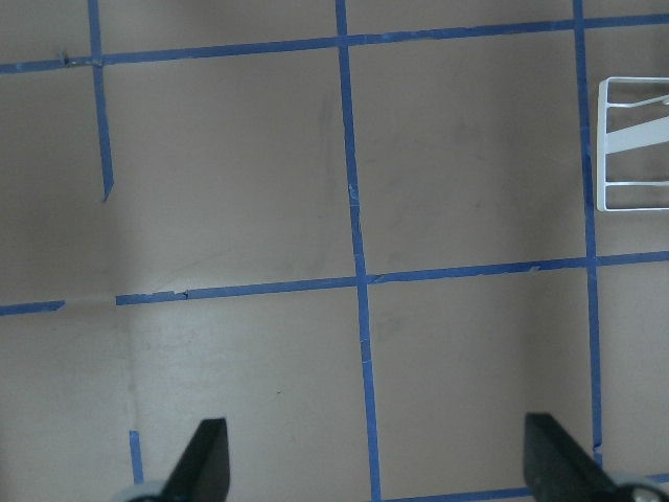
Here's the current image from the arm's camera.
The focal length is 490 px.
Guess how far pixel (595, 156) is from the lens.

Relative to the camera, pixel (595, 156) sits at a depth of 491mm.

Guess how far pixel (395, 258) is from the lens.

Relative to the camera, pixel (395, 258) sits at a depth of 495mm.

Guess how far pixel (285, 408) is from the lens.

Relative to the camera, pixel (285, 408) sits at a depth of 503mm.

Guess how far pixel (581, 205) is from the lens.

Relative to the camera, pixel (581, 205) sits at a depth of 494mm.

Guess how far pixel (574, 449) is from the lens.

Relative to the camera, pixel (574, 449) sits at a depth of 121mm.

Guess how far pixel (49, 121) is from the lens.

Relative to the camera, pixel (49, 121) sits at a depth of 479mm.

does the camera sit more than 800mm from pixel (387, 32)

no

